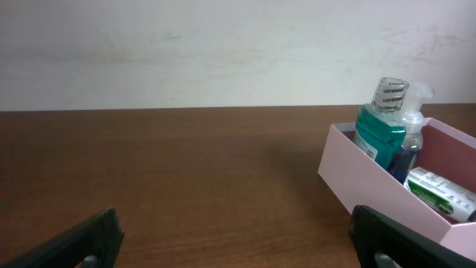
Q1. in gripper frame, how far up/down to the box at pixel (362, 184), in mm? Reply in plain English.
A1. Go 119 mm down.

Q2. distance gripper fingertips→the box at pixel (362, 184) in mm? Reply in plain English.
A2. Approximately 263 mm.

